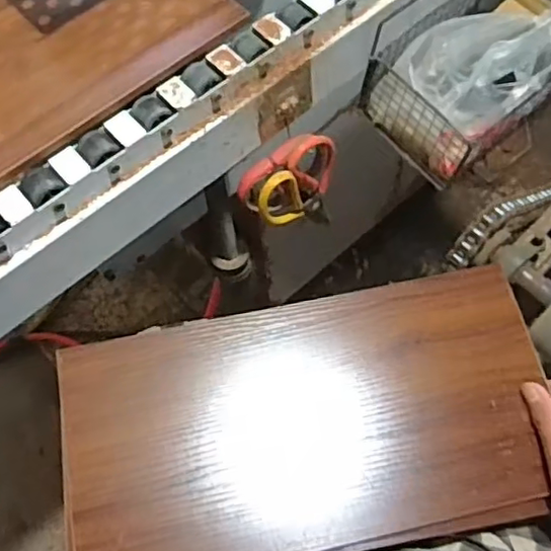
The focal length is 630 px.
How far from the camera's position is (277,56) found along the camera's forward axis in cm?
52.4

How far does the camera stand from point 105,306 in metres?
1.445

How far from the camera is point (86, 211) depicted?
0.492 meters

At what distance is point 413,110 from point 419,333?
22.7 centimetres

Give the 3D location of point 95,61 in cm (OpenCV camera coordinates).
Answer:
(-14.2, -16.9, 50.7)

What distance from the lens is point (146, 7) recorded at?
1.765ft

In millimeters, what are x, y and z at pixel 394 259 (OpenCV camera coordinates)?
(293, -38, 1546)

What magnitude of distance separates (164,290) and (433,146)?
94.1cm

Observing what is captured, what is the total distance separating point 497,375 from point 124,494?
311mm

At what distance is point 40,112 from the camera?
0.481 m

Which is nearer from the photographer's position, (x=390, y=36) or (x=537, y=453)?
(x=537, y=453)

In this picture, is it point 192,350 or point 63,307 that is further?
point 63,307

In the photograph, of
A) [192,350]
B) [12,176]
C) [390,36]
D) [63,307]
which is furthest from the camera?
[63,307]

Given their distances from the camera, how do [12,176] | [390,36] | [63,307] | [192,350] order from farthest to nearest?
[63,307] → [390,36] → [192,350] → [12,176]

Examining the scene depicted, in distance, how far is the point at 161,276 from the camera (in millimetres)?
1498

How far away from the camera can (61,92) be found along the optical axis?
49.1 centimetres

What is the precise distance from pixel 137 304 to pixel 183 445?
3.258 ft

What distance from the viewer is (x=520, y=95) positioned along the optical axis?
22.57 inches

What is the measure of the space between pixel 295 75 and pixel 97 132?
0.179m

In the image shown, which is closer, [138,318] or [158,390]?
[158,390]

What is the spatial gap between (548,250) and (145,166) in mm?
498

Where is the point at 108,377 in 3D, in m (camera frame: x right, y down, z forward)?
(-0.130, 0.080, 0.497)

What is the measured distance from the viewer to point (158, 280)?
1.494m
